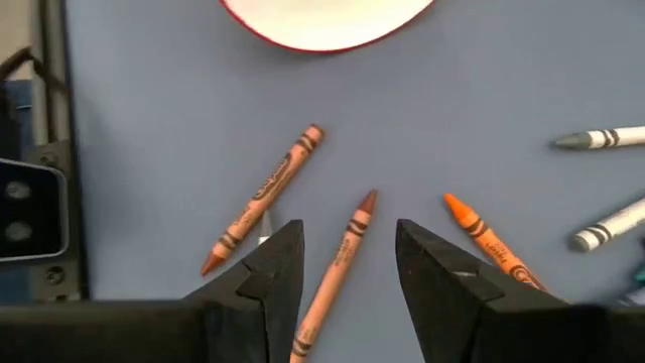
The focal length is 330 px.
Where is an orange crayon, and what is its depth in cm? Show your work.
Location: (312, 136)
Opposite edges: (202, 275), (319, 128)
Size in pixels = sqrt((319 - 202)^2 + (275 - 128)^2) = 188 px
True size: about 9.1 cm
Depth = focal length * true size / size in pixels = 330 * 9.1 / 188 = 16.0 cm
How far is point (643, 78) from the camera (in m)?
0.162
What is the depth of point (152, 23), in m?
0.186
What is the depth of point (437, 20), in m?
0.174
